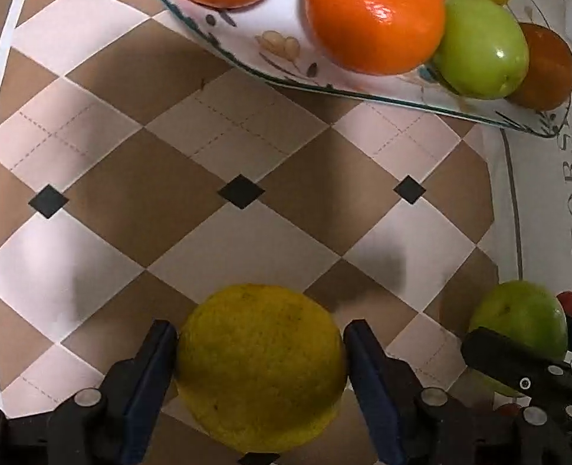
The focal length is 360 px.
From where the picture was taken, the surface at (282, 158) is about 156 mm away.
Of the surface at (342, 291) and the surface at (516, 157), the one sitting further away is the surface at (516, 157).
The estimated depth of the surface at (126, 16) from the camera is 143 mm.
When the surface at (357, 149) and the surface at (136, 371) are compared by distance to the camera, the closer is the surface at (136, 371).
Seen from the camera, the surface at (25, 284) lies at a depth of 123 mm.
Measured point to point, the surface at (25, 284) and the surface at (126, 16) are 135 mm apart.
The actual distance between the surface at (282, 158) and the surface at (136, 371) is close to 107 mm.
